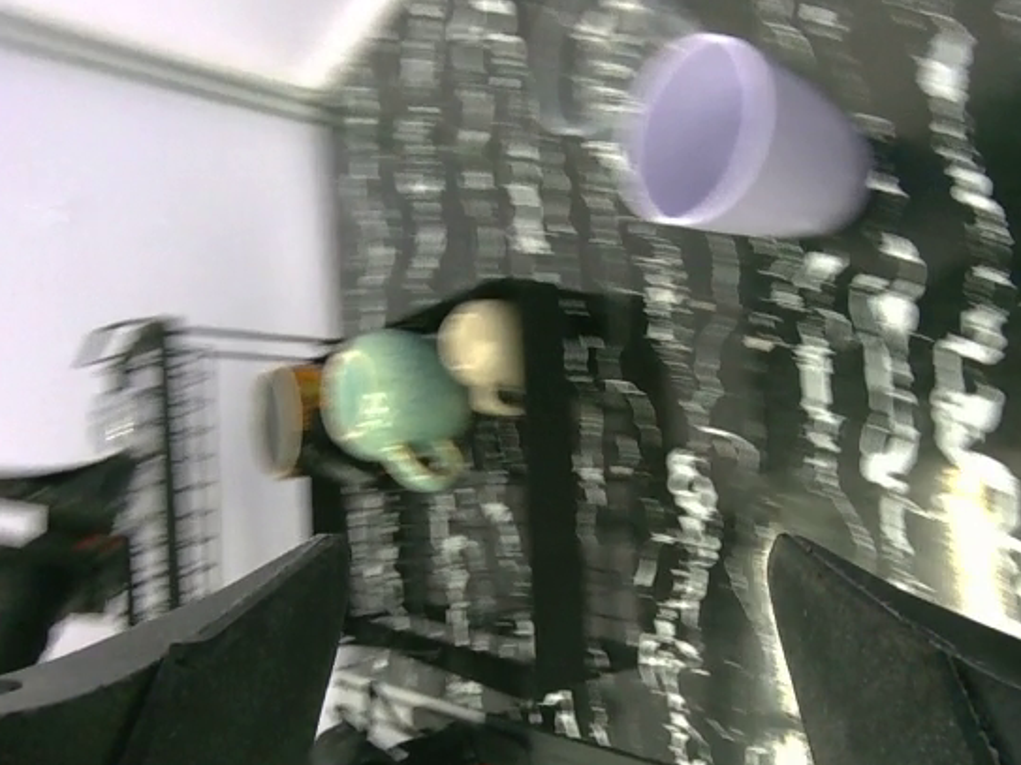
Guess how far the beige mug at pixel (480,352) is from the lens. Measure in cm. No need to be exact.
Roughly 50cm.
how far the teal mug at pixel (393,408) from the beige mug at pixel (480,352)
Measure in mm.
Roughly 103mm.
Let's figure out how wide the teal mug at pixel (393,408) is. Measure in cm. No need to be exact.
Roughly 12cm.
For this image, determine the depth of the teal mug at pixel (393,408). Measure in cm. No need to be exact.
Roughly 56cm.
